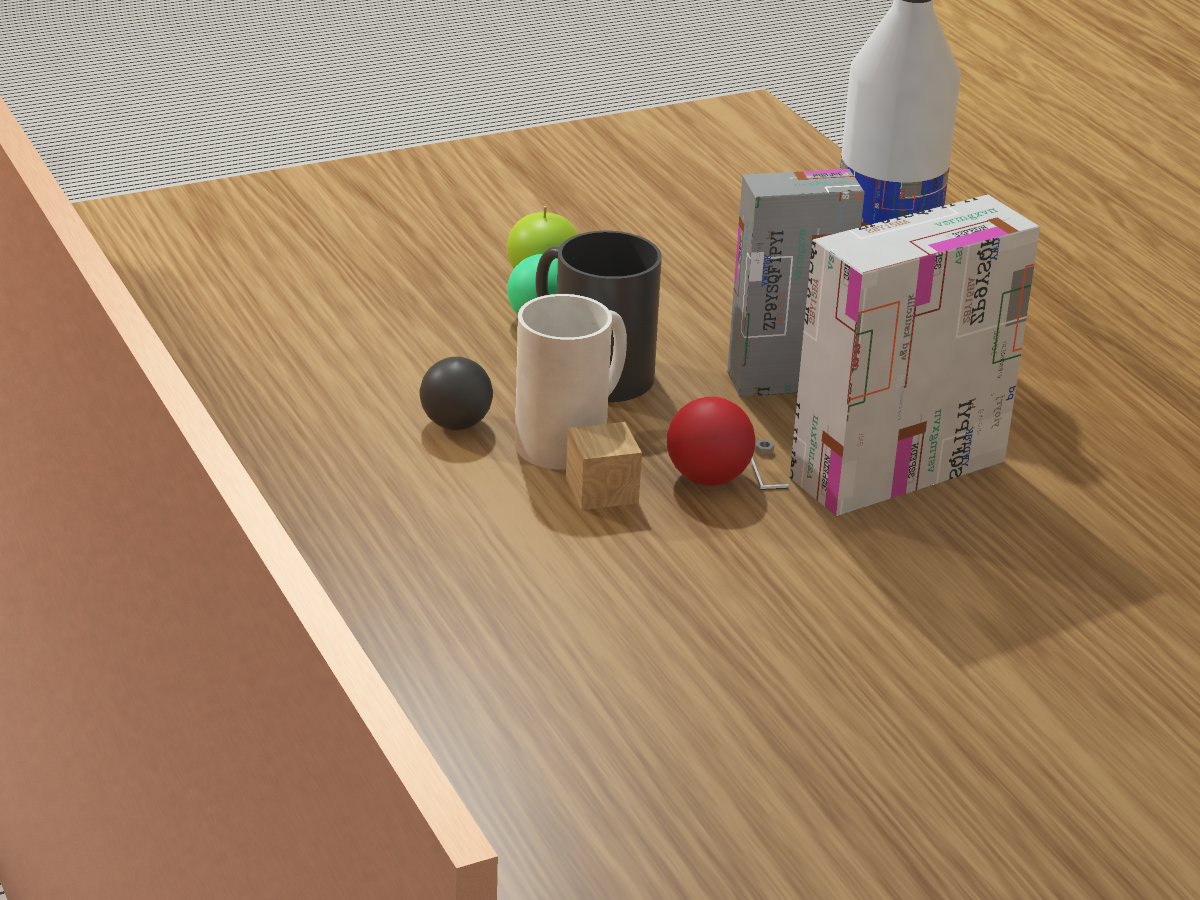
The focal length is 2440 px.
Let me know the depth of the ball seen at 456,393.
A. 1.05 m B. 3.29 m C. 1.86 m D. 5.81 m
C. 1.86 m
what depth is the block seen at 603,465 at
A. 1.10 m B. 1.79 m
B. 1.79 m
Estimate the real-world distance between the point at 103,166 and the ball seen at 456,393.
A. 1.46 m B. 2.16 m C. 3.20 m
B. 2.16 m
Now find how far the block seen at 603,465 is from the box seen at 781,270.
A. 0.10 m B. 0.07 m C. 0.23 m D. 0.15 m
C. 0.23 m
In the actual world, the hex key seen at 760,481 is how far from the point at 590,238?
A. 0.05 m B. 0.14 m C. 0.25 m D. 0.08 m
C. 0.25 m
